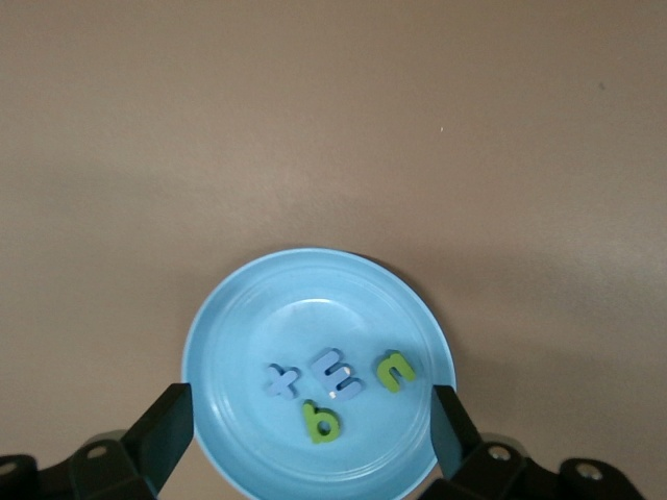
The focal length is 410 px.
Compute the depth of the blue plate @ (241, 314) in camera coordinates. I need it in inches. 12.2
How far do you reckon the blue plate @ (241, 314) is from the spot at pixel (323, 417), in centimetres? 10.0
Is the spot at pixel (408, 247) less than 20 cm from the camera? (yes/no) No.
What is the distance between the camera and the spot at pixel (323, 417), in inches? 11.9
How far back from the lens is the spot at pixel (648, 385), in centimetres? 27.9
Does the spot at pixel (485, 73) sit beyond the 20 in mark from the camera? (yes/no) No.
